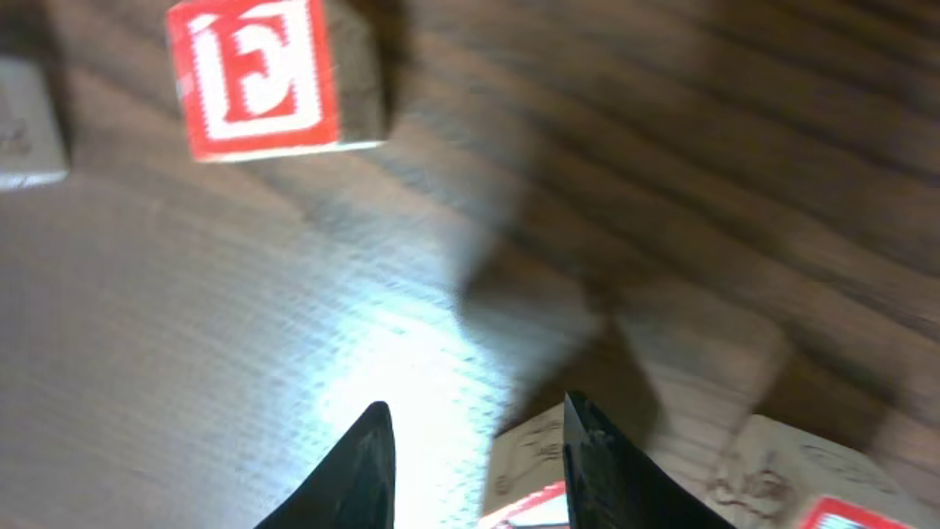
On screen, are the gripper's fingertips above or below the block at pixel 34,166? below
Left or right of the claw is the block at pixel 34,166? left
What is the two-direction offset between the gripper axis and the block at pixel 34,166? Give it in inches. 4.4 inches left and 1.7 inches up
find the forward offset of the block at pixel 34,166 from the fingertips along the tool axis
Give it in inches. 1.9 inches
